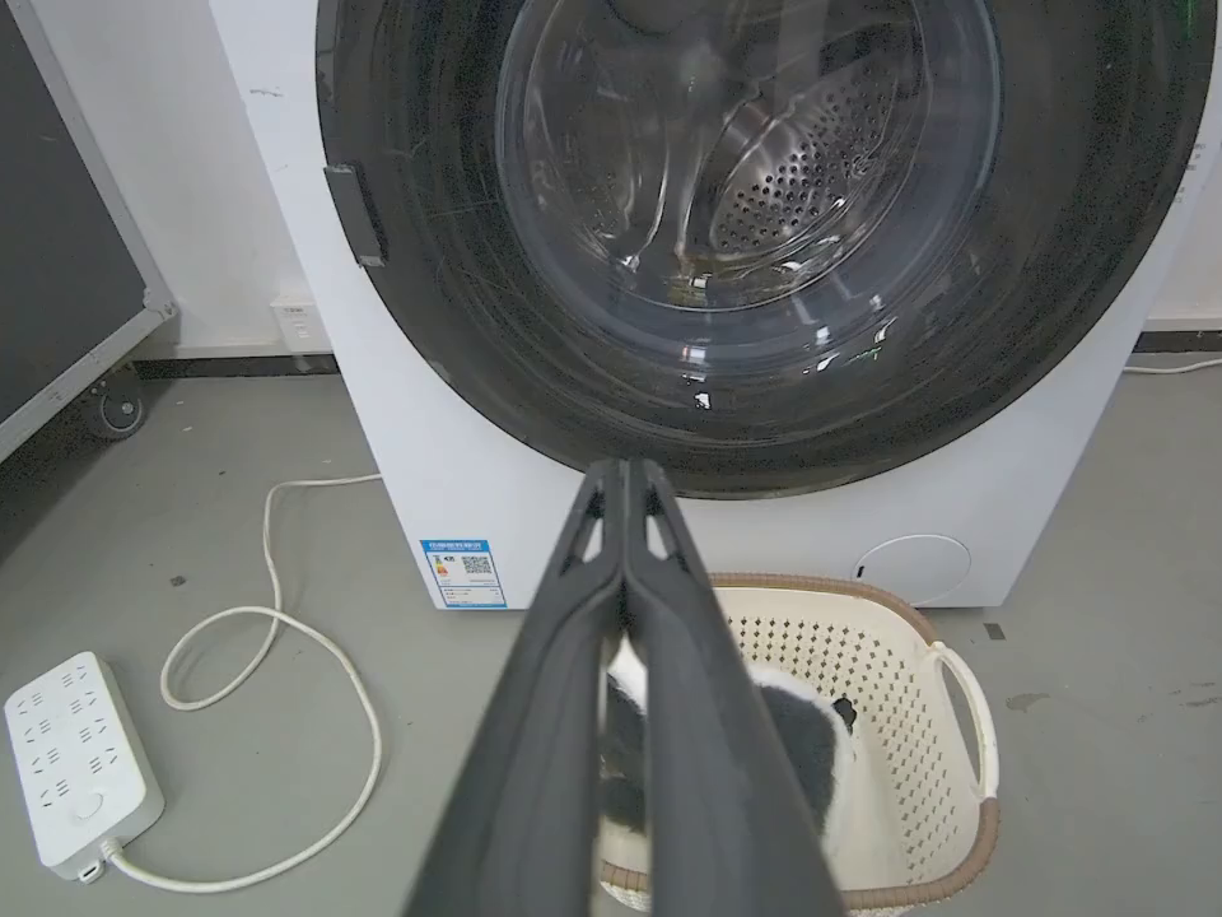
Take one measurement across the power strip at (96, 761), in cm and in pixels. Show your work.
Actual size: about 10.8 cm
Edge pixels: (23, 792), (140, 744)
Apparent size = sqrt((140 - 23)^2 + (792 - 744)^2) = 126 px
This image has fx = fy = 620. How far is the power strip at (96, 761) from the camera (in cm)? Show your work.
Depth = focal length * actual size / apparent size = 620 * 10.8 / 126 = 53.1 cm
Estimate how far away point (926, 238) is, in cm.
41.7
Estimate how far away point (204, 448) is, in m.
1.003
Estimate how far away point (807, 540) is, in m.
0.583
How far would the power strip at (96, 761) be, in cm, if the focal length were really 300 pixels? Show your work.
Depth = focal length * actual size / apparent size = 300 * 10.8 / 126 = 25.7 cm
